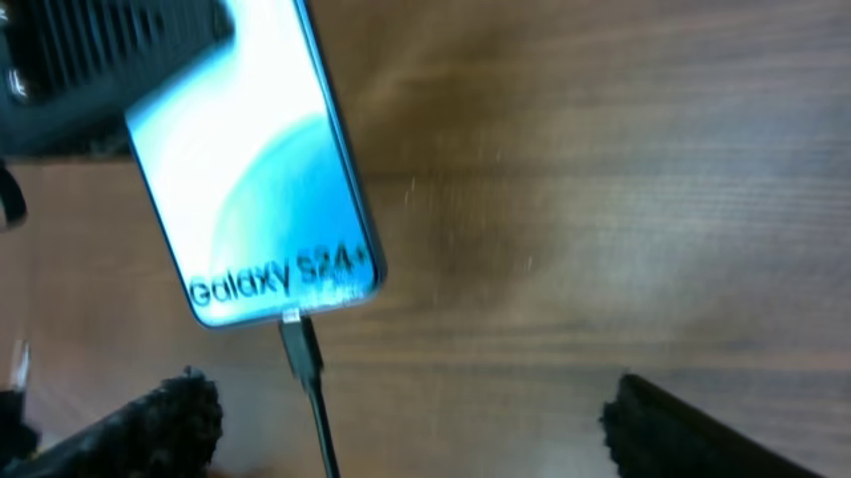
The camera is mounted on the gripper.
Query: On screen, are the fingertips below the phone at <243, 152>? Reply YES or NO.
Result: YES.
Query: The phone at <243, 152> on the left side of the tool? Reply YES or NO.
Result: YES.
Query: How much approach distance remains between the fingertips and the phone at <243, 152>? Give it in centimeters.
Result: Around 6.1 centimeters to go.
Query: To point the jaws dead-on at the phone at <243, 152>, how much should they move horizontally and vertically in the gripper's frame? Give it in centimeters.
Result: Move 5.6 centimeters to the left and 4.0 centimeters up.
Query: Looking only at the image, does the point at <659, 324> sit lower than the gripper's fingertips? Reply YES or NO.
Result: NO.
